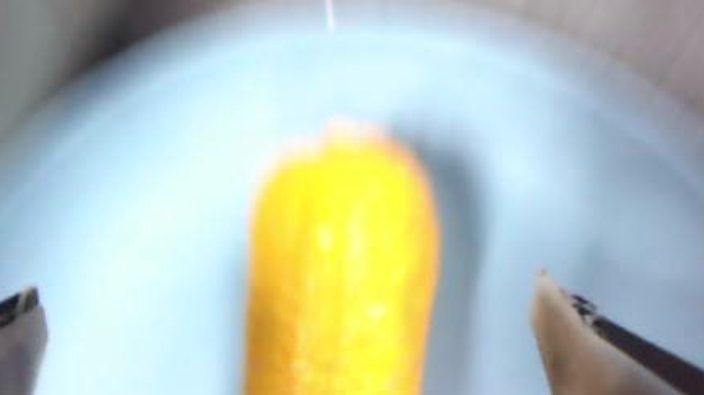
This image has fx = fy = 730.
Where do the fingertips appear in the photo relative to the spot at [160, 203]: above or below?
The fingertips appear below the spot at [160, 203] in the photo.
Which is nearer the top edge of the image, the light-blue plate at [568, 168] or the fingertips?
The light-blue plate at [568, 168] is closer to the top edge than the fingertips.
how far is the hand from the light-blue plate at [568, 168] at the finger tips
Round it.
It's 3 in.
